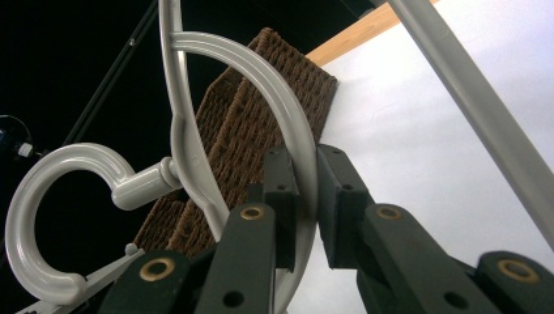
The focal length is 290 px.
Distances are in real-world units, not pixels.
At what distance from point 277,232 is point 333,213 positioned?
0.65 inches

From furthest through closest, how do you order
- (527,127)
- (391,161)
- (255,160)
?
(255,160) > (391,161) > (527,127)

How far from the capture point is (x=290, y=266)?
80mm

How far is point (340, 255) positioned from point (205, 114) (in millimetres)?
493

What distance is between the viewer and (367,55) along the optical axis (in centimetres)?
35.7

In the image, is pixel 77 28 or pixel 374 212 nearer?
pixel 374 212

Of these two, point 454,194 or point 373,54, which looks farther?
point 373,54

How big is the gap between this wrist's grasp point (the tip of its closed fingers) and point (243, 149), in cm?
20.8

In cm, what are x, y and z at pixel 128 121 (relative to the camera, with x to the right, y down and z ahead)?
(-46.3, -11.2, 88.7)

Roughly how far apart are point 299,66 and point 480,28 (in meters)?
0.187

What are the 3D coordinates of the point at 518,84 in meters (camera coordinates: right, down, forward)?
(0.163, -0.049, 0.190)

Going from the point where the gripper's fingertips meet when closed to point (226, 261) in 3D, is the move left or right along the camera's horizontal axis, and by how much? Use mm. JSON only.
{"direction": "left", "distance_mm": 19}

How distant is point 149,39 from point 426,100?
92.0cm

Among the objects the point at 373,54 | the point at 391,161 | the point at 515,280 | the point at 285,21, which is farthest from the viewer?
the point at 285,21

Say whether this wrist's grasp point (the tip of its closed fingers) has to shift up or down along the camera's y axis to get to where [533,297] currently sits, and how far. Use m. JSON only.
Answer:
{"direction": "down", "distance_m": 0.018}

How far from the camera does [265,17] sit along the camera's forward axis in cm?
109.4

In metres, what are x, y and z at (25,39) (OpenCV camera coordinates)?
(-0.698, -0.324, 0.786)

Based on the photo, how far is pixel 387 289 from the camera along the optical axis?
0.215 ft

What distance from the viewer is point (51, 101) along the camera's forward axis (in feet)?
2.662

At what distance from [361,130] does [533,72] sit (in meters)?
0.145

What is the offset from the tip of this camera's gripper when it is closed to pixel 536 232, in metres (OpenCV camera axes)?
(0.128, 0.033, 0.037)

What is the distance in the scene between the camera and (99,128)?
85.1 centimetres

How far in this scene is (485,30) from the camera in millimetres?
231

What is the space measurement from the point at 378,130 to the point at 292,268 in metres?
0.232

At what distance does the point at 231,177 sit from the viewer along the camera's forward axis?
0.307 m

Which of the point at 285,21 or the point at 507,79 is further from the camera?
the point at 285,21

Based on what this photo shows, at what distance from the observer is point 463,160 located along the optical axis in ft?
0.649
